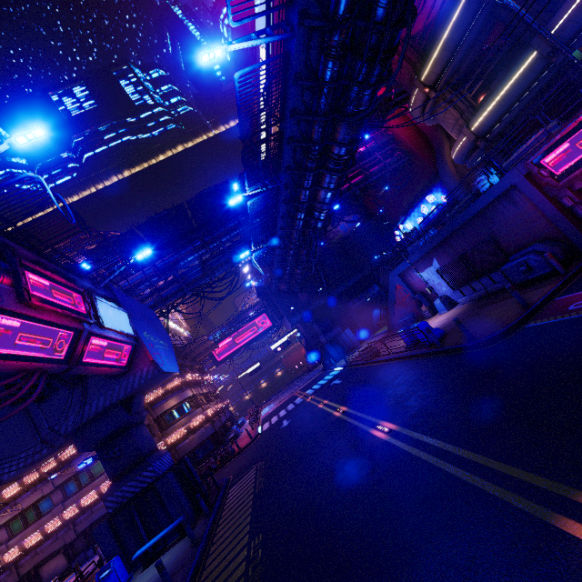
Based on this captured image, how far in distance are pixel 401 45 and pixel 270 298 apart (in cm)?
2804

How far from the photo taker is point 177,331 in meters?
42.7

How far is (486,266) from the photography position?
16.9 metres

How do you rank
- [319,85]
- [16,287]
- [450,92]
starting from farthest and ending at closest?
[450,92] → [319,85] → [16,287]

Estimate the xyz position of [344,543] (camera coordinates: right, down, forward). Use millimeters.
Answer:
(1163, 5515, 6359)

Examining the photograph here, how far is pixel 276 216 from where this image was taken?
20.9m

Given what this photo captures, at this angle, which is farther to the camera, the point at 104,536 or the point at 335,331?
the point at 335,331

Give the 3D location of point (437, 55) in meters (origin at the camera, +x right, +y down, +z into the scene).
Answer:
(8.79, -14.13, 17.42)

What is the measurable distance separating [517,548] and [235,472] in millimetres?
19231

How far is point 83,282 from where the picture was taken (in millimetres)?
13859

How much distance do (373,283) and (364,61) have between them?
32.7m

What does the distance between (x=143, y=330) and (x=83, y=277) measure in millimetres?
5031

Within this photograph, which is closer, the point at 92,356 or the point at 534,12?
the point at 92,356

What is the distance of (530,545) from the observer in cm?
392

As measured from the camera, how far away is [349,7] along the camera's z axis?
8992 mm

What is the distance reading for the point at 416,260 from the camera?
2169 centimetres

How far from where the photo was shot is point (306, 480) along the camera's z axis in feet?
35.1

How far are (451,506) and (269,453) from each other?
15.0m

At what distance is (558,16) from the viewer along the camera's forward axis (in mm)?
12711

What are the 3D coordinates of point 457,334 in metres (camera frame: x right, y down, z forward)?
(8.03, 2.08, 14.00)

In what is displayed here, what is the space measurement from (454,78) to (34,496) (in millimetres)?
47656

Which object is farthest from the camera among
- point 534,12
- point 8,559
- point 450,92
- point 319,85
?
point 8,559

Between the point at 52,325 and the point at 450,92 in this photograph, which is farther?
the point at 450,92
